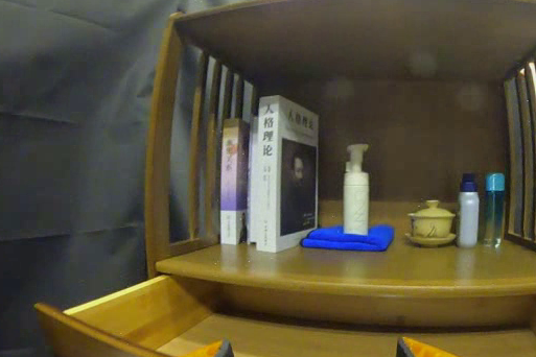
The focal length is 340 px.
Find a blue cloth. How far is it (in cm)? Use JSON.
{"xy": [325, 237], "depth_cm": 56.6}
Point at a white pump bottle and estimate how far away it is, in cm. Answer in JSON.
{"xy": [357, 180], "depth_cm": 59.5}
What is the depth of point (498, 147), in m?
0.636
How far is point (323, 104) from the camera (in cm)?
72.2
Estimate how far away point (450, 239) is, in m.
0.546
